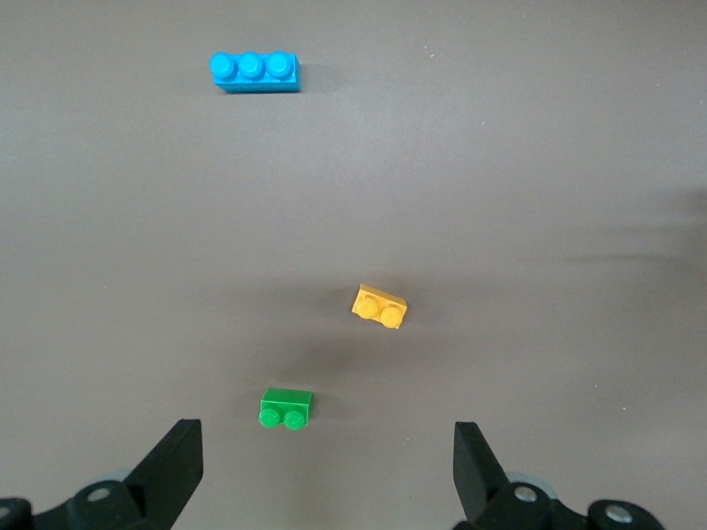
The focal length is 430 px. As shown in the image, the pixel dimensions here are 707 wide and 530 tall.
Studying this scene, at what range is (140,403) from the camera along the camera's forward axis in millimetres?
591

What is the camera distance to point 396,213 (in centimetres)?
54.2

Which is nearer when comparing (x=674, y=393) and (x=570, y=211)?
(x=570, y=211)

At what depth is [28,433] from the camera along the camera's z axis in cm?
60.0

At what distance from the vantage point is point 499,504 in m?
0.104

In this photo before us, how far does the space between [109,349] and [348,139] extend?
1.393ft

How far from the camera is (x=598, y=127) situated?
52.2 cm

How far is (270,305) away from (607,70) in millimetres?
508

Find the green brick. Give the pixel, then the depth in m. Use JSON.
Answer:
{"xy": [286, 406], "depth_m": 0.548}

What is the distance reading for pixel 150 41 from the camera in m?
0.509

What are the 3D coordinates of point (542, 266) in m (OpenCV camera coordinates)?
(0.241, -0.004, 0.552)

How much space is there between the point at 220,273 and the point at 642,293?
1.813 ft

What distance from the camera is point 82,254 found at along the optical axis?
55.4 cm

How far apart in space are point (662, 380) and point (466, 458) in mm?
594

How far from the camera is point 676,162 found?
0.528 meters

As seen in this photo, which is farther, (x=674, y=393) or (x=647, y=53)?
(x=674, y=393)

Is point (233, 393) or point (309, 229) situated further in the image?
point (233, 393)

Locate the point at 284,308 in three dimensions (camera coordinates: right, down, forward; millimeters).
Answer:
(-95, 51, 565)
